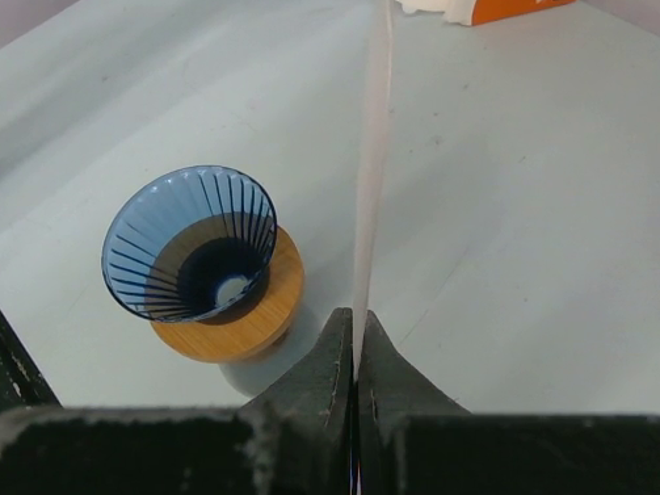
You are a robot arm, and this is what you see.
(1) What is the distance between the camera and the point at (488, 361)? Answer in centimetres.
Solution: Maybe 41.2 centimetres.
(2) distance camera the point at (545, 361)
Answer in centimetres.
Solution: Around 40.5 centimetres.
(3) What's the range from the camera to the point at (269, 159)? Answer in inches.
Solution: 21.8 inches from the camera.
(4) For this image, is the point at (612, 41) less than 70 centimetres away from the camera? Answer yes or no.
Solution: yes
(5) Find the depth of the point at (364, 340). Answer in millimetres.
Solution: 114 millimetres or so.
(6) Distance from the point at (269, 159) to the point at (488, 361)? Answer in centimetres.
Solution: Around 30.4 centimetres.
